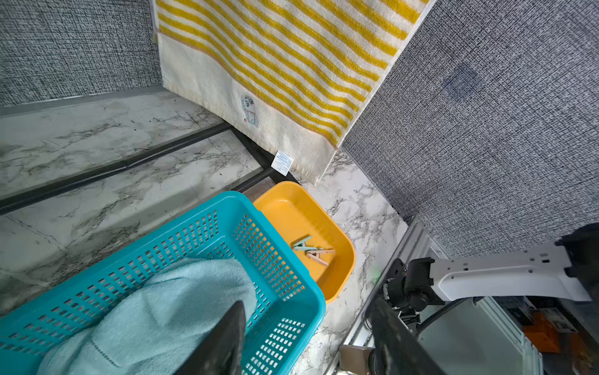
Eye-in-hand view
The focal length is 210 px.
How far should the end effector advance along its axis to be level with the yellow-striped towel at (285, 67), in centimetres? Around 28 centimetres
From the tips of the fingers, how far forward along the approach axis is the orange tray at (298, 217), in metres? Around 0.37 metres
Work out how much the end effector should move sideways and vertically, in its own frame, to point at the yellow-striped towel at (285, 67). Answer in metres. 0.03 metres left; 0.10 metres up
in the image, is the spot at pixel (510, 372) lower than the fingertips Yes
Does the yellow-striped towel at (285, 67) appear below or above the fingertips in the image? Above
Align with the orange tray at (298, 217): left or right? Left
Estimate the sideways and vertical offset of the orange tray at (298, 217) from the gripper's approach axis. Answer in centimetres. 2 centimetres left; 20 centimetres down
